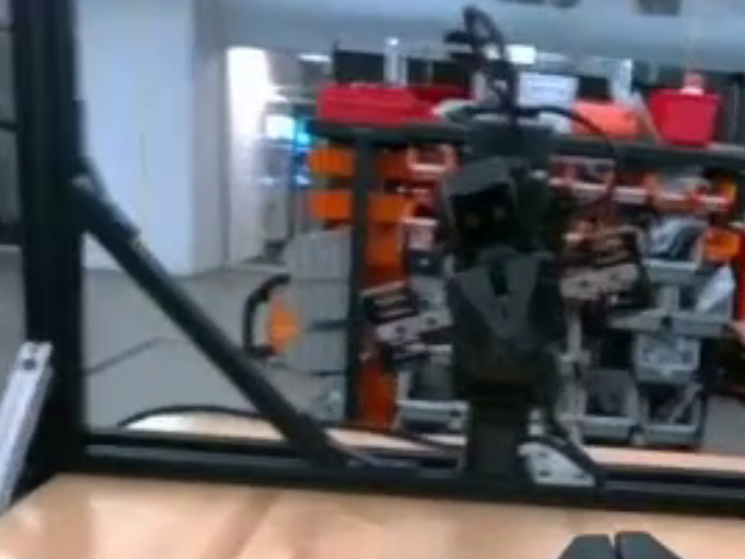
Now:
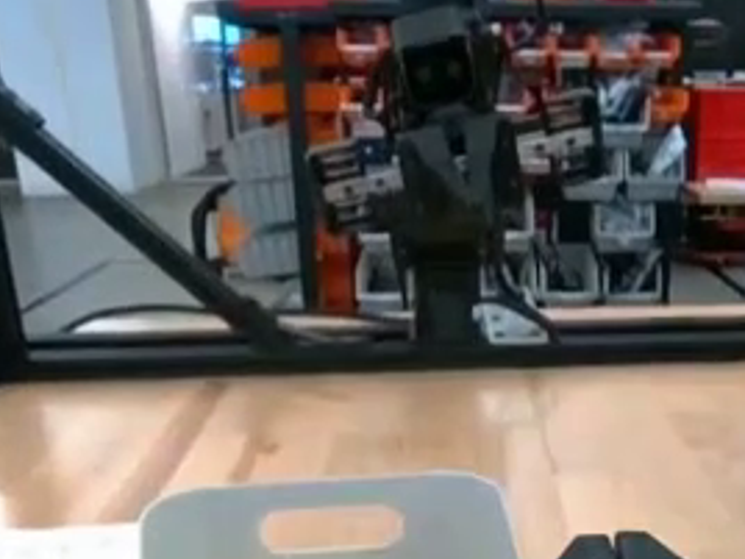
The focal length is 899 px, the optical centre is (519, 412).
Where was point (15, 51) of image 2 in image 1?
[100, 135]
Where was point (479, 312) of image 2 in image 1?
[526, 450]
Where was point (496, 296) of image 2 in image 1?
[543, 435]
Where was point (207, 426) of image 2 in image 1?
[253, 539]
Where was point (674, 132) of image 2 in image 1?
[722, 272]
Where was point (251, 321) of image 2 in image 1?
[303, 434]
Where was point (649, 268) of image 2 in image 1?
[687, 401]
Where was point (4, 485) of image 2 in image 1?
out of view
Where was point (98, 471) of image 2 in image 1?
out of view
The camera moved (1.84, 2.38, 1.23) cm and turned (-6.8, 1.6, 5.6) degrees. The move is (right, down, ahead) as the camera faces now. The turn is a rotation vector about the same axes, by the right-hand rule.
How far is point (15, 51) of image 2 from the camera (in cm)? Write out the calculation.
Match in image 1: (100, 135)
Lens distortion: small
Corrected for the turn = (100, 135) rotated by (6.8, -1.6, -5.6) degrees = (18, 55)
Parallax in y = 55 − 51 = 4 px, too small to triangulate
Estimated depth ≈ 472.5 cm
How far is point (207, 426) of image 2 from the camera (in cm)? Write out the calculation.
Match in image 1: (253, 539)
Lens distortion: small
Corrected for the turn = (253, 539) rotated by (6.8, -1.6, -5.6) degrees = (237, 459)
Parallax in y = 459 − 426 = 33 px
Pixels from centre = 459 − 412 = 47 px
Depth = (focal length × move down − pixels from centre × move ahead) ÷ parallax = (899 × 2.38 − 47 × 1.23) ÷ 33 = (2139.62 − 57.81) ÷ 33 = 2081.81 ÷ 33 = 63.1 cm
